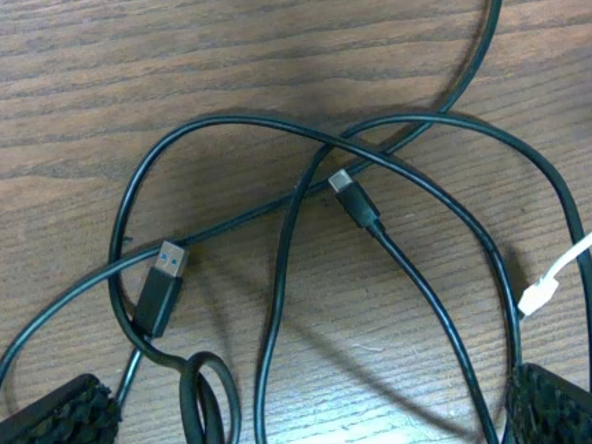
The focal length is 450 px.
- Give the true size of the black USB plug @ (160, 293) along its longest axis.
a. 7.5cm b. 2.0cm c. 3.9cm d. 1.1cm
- c
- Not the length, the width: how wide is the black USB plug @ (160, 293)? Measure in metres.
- 0.015m.
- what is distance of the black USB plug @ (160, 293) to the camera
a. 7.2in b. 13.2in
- a
